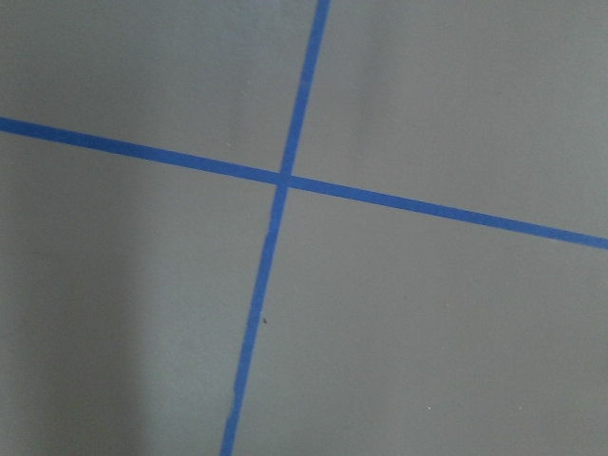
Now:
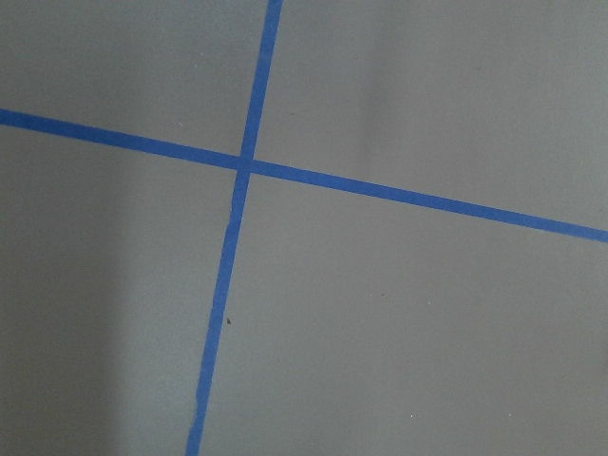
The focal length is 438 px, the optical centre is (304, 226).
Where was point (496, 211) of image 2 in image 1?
[510, 224]
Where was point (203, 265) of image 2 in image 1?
[244, 270]
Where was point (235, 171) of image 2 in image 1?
[275, 186]
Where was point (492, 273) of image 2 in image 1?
[505, 281]
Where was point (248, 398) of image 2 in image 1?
[280, 391]
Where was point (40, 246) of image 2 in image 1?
[100, 250]
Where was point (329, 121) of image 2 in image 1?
[360, 141]
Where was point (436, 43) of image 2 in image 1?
[459, 70]
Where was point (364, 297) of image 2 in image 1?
[387, 301]
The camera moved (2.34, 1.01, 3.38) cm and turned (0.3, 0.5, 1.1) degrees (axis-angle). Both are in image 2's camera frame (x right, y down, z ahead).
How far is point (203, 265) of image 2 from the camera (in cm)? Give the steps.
Match in image 1: (244, 270)
Lens distortion: small
With the camera's turn undone = (244, 270) rotated by (-0.3, -0.5, -1.1) degrees = (241, 274)
Parallax in x = 241 - 203 = 38 px
Pixels from centre = 241 - 304 = -63 px
Depth = (focal length * move right - pixels from centre * move ahead) / parallax = (438 * 2.34 - (-63) * 3.38) / 38 = (1024.92 - (-212.94)) / 38 = 1237.86 / 38 = 32.6 cm
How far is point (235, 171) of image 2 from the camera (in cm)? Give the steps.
Match in image 1: (275, 186)
Lens distortion: small
With the camera's turn undone = (275, 186) rotated by (-0.3, -0.5, -1.1) degrees = (270, 189)
Parallax in x = 270 - 235 = 35 px
Pixels from centre = 270 - 304 = -34 px
Depth = (focal length * move right - pixels from centre * move ahead) / parallax = (438 * 2.34 - (-34) * 3.38) / 35 = (1024.92 - (-114.92)) / 35 = 1139.84 / 35 = 32.6 cm
